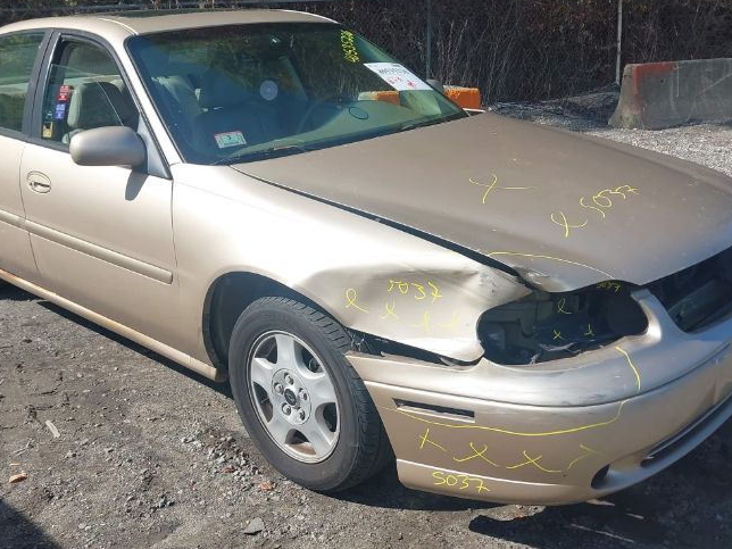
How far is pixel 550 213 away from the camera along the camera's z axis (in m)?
3.30

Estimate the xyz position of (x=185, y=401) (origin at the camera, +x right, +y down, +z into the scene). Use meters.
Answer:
(-0.86, 0.61, 4.33)

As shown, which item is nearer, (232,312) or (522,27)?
(232,312)

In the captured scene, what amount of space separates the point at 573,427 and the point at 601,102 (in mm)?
10502

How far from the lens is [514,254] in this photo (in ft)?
9.79

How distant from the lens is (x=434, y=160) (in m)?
3.81

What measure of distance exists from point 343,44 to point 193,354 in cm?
194

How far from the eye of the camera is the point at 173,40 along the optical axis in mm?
4303

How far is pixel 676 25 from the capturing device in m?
13.9

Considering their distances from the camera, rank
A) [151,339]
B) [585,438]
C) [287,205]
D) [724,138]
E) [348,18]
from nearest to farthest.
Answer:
[585,438] → [287,205] → [151,339] → [724,138] → [348,18]

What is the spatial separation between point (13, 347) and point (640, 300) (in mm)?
3547

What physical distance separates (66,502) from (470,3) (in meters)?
10.7

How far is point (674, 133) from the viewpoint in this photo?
33.7 feet

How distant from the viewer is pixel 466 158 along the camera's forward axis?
385cm

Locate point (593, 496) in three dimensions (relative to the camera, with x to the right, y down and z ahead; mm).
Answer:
(726, 707, 2935)

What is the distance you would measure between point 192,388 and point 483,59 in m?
9.55

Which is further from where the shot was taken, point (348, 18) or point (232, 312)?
point (348, 18)

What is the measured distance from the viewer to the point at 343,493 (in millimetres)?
3518

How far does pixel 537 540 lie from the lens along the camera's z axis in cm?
322

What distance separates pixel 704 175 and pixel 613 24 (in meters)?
10.5

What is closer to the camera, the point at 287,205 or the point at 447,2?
the point at 287,205

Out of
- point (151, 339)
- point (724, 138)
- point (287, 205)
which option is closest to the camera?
point (287, 205)

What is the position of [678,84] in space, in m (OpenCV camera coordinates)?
(3.65, -2.22, 10.81)
